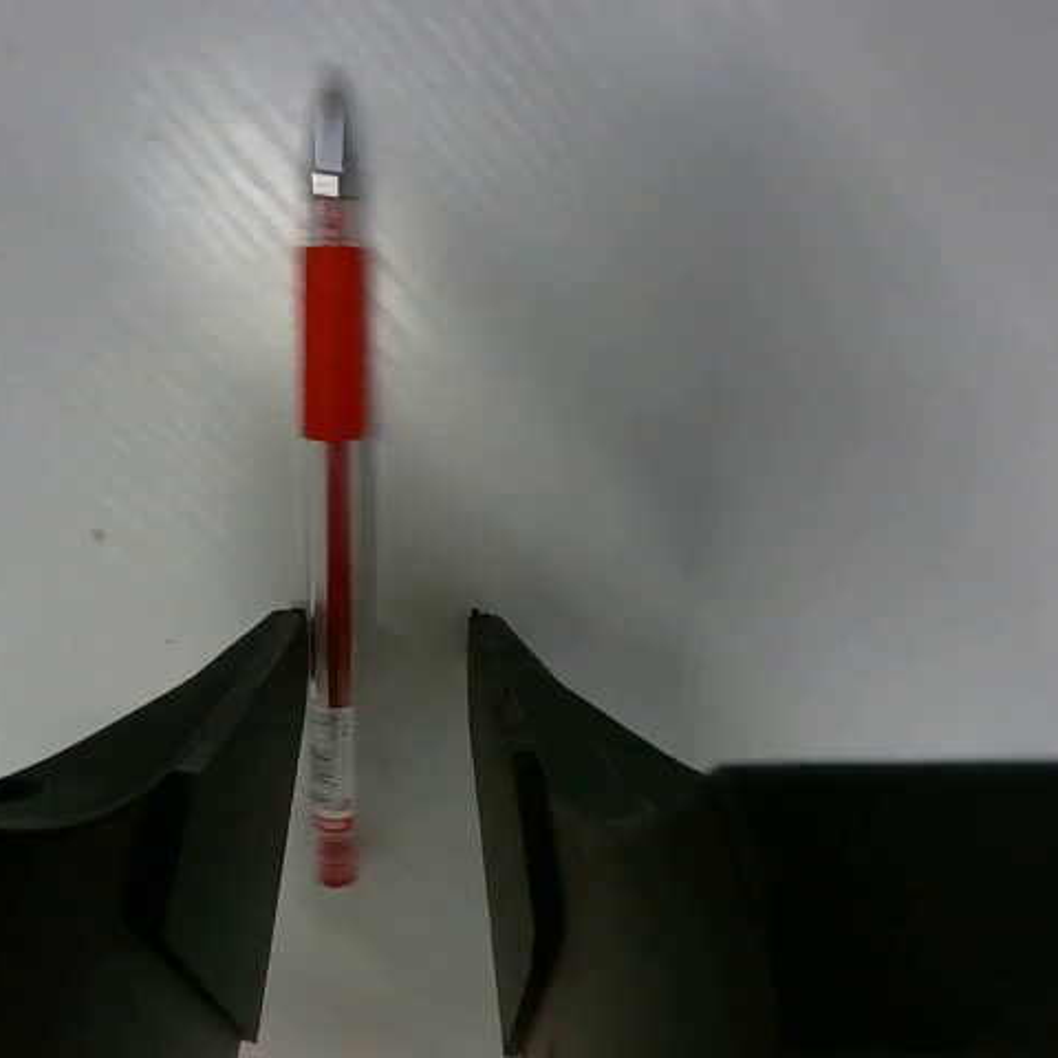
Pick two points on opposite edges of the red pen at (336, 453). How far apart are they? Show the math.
Real span ~ 14.1 cm
Edges: (336, 82), (336, 887)
Span in the image = 887 - 82 = 805 px
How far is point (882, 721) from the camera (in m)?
0.15
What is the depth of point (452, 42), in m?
0.12
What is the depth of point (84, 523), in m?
0.15
